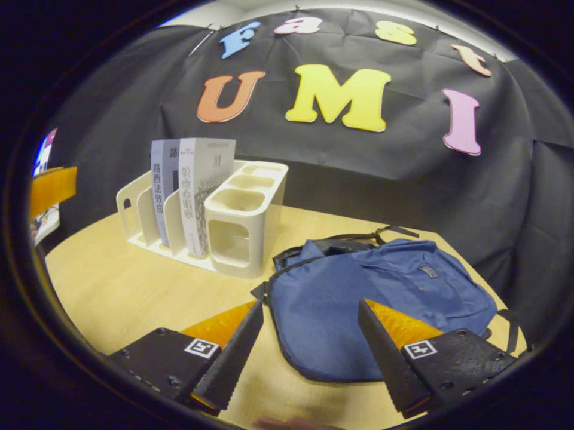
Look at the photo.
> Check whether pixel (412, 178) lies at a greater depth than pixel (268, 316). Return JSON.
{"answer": true}
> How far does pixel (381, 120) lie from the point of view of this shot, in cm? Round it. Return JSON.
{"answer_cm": 54}
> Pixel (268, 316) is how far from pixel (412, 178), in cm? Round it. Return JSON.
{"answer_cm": 64}
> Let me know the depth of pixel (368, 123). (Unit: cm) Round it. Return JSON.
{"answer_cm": 56}
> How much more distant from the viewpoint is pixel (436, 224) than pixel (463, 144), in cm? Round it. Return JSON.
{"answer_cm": 16}
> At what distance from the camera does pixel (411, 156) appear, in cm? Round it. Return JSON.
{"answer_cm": 54}
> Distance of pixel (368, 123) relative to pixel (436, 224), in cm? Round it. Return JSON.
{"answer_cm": 50}
